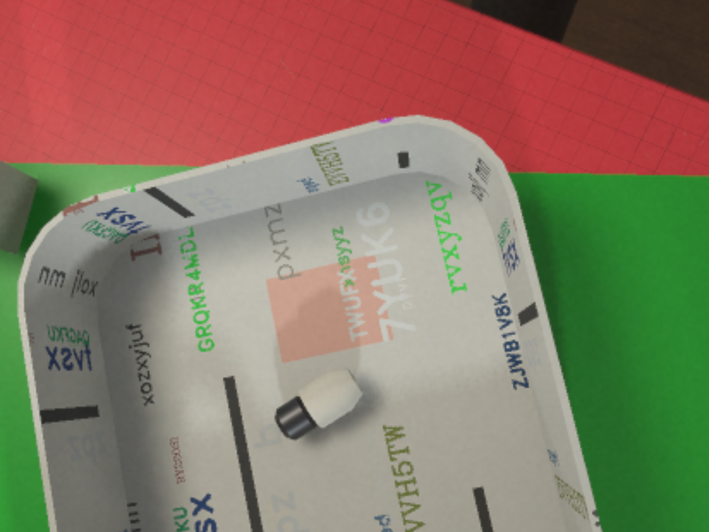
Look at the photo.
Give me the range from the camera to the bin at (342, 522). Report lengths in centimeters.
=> That's 25.6 cm.
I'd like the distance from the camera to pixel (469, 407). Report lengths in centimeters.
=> Pixel (469, 407) sits about 25.8 cm away.
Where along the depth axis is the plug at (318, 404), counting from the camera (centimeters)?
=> Somewhere near 24.7 cm.
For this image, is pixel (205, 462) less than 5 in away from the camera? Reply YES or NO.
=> NO
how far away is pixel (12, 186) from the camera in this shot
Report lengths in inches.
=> About 11.1 in.
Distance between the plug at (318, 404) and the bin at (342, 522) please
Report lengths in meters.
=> Close to 0.052 m.
